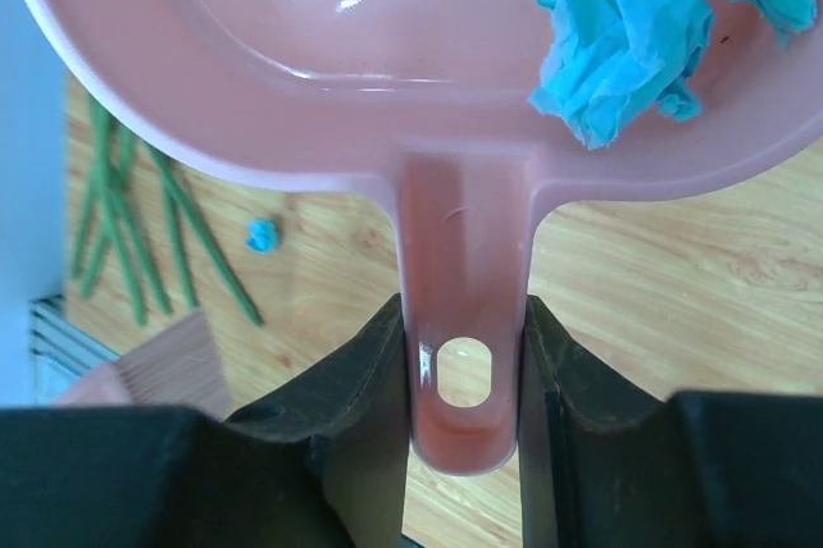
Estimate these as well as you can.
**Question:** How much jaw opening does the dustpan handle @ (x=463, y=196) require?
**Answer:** 2.5 centimeters.

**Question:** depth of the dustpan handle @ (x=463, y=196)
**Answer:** 10.8 centimeters.

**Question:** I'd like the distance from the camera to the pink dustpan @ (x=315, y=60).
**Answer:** 11.7 centimeters.

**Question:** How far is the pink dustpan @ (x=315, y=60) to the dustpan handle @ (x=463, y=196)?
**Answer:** 4.4 centimeters.

